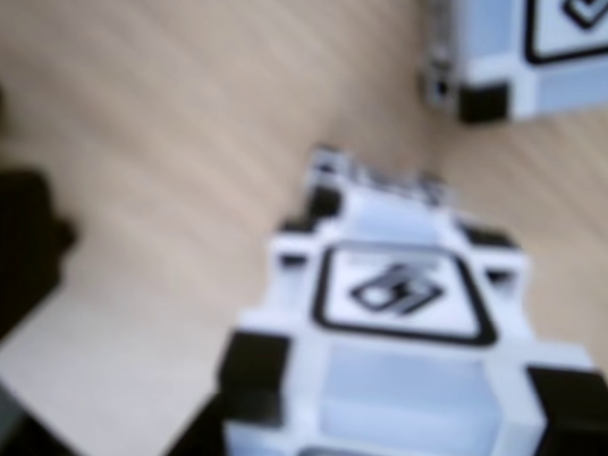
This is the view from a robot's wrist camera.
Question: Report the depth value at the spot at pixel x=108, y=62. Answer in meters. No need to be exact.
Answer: 0.12 meters

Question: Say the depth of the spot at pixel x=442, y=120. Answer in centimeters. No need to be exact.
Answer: 14 centimeters

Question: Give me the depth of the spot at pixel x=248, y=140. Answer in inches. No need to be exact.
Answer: 5 inches

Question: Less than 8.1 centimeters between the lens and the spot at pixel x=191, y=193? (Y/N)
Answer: N

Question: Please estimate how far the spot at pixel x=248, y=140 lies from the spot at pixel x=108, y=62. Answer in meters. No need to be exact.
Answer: 0.07 meters

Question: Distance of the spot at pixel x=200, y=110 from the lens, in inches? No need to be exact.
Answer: 5 inches

